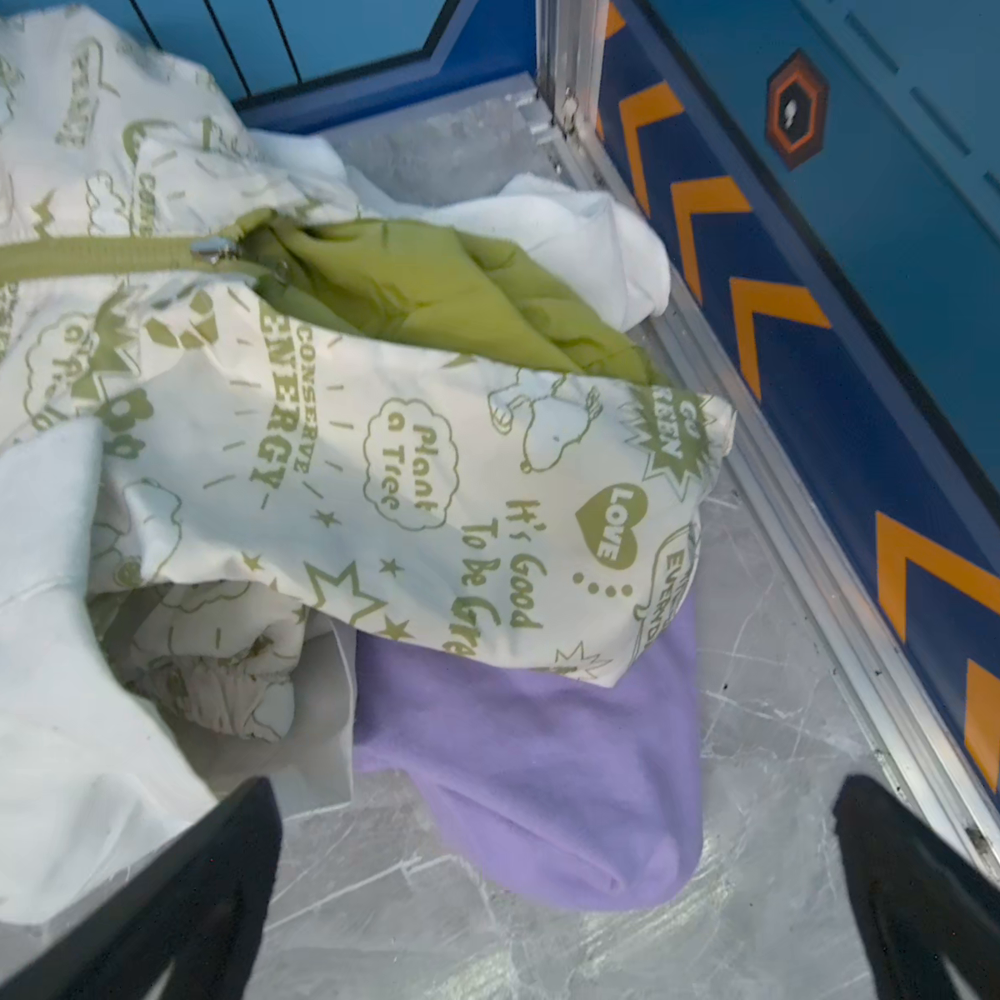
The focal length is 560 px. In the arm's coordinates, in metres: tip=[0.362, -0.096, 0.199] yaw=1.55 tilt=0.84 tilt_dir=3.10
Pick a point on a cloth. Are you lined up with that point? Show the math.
Cloth: at (551, 768)
Where the gripper would land if it went straight down: (543, 755)
Gap right in the image: about 0.003 m
Gap up in the image: about -0.004 m
Image right, in the arm's axes = (cos(yaw), sin(yaw)) = (cos(1.55), sin(1.55)) = (0.021, 1.000)
Image up, in the arm's axes = (-sin(yaw), cos(yaw)) = (-1.000, 0.021)
Move = gap right * image right + gap up * image up = 0.003 * (0.021, 1.000) + (-0.004) * (-1.000, 0.021) = (0.004, 0.003) m
New position = tip + move = (0.362, -0.096) + (0.004, 0.003) = (0.366, -0.093) m
Length of the move = sqrt(0.004^2 + 0.003^2) = 0.005 m
Lined up (within 0.02 m)? 0.005 < 0.02, so yes
